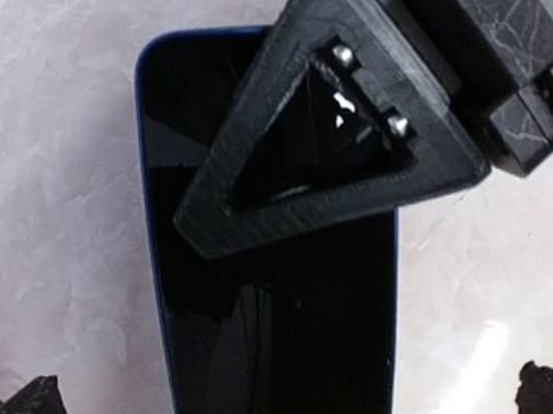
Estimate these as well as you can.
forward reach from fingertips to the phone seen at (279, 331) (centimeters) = 5.1
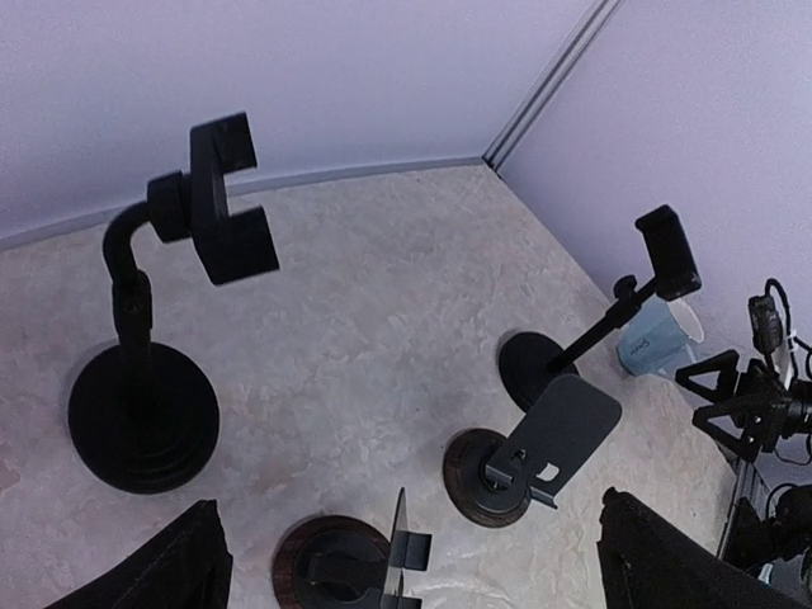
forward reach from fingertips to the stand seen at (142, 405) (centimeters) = 13.5
